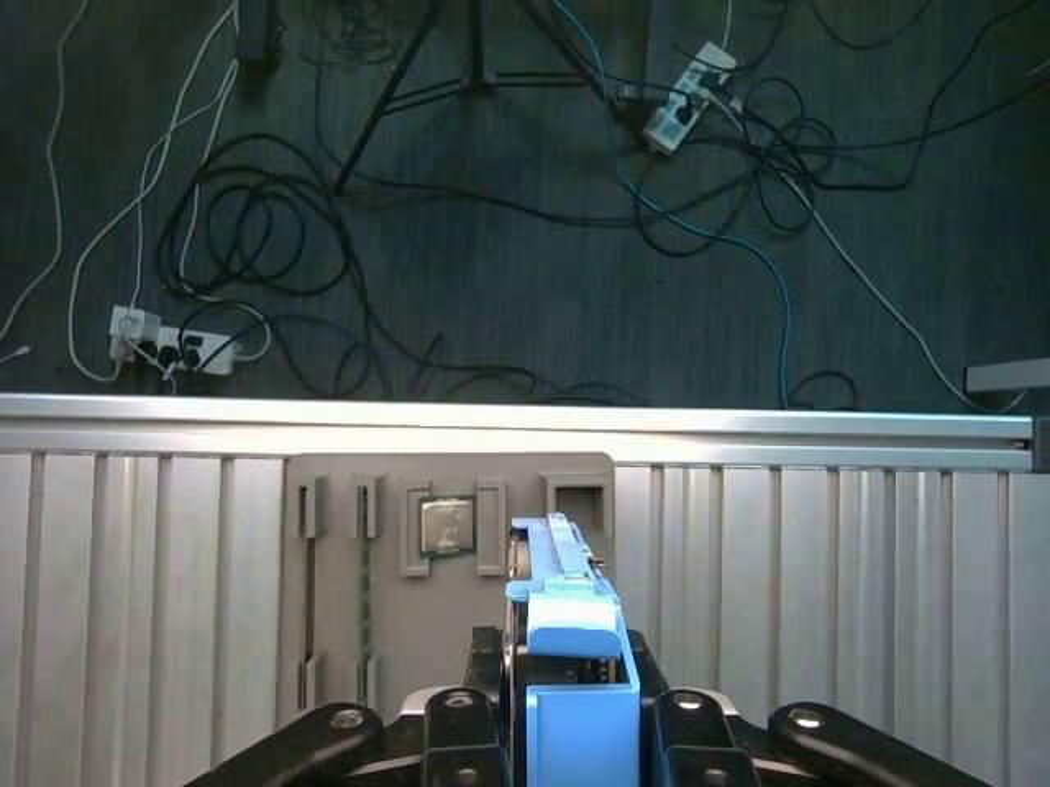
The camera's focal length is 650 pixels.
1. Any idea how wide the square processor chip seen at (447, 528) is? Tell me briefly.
3 centimetres wide.
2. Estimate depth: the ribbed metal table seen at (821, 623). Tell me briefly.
It's 43 centimetres away.
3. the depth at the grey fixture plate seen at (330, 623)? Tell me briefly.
Maybe 41 centimetres.
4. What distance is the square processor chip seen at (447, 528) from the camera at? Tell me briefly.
It's roughly 40 centimetres from the lens.
